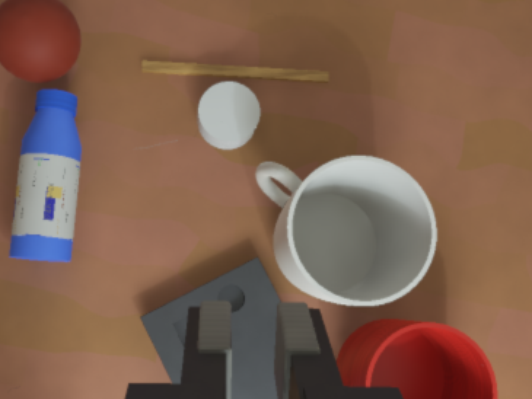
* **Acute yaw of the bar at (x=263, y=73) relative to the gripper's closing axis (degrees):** 1
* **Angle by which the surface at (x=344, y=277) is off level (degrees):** 0
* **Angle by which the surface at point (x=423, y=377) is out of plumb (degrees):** 90
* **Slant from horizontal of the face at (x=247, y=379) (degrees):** 0
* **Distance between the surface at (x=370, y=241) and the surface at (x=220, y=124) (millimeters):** 148
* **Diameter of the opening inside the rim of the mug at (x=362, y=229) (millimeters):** 89
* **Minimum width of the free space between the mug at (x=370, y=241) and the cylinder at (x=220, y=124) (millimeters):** 32
